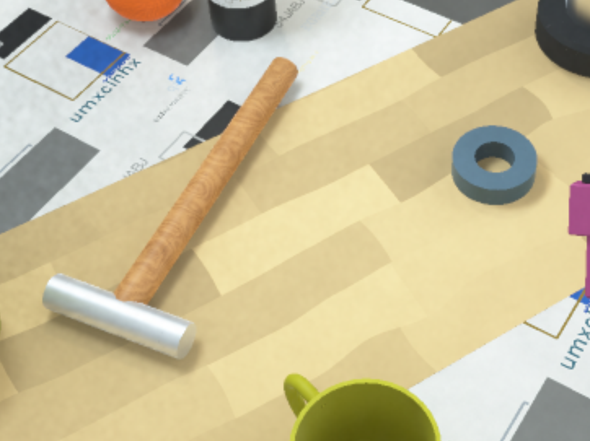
**Give the depth of the hammer near x=171, y=236 relative to the camera. Measure in cm.**
87.6 centimetres

**Need to know the nearer one: the spot at x=305, y=396 or the spot at x=422, y=225.**
the spot at x=305, y=396

**Would you say the spot at x=310, y=368 is behind the spot at x=274, y=70, depth-wise, from the camera's view?**
no

**What's the depth to the spot at x=176, y=230 (cm)?**
88.0 centimetres

**Quick one: depth of the spot at x=126, y=384 (cm)?**
83.1 centimetres

**Let me know whether the spot at x=419, y=353 is farther from the camera than 50 centimetres.**
yes

